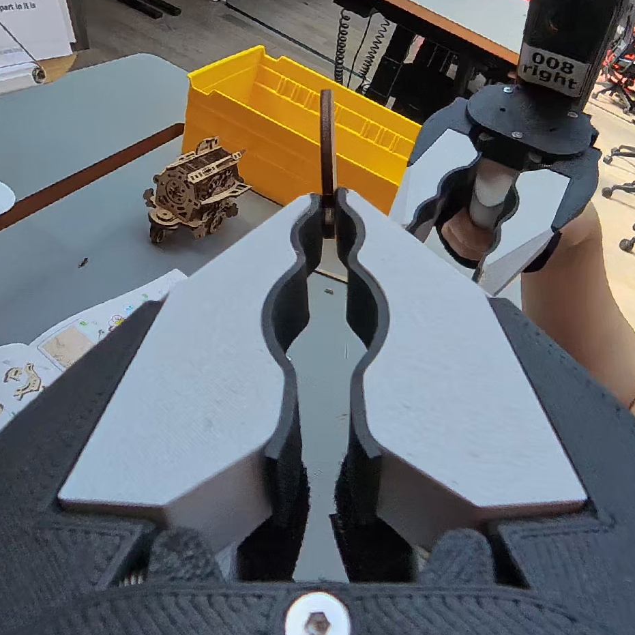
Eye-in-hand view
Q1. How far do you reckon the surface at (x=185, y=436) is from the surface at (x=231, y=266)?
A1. That's roughly 3.9 cm.

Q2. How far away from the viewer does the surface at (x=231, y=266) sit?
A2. That's 10.5 cm.

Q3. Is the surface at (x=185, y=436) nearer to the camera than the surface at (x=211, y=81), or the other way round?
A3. Looks like the surface at (x=185, y=436).

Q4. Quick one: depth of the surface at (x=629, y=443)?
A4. I'd say 7.2 cm.

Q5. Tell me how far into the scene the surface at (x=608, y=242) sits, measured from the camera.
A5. 297.8 cm from the camera.

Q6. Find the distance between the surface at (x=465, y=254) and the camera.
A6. It's roughly 33.9 cm from the lens.

